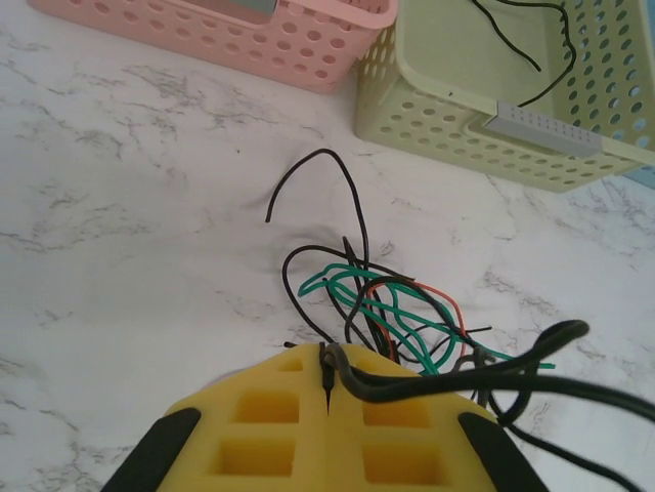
From where this photo was taken, how far away is the bench at [123, 205]? A rough figure will do.
Answer: The distance from the camera to the bench at [123, 205] is 9 inches.
Compute the norm of the vector from the surface at [67, 475] to the bench at [123, 205]. A rough figure will do.
Answer: As the crow flies, the surface at [67, 475] to the bench at [123, 205] is 5 inches.
Identify the one closer to the camera: the surface at [377, 19] or the surface at [515, 67].
Answer: Of the surface at [515, 67] and the surface at [377, 19], the one nearer the lens is the surface at [377, 19].
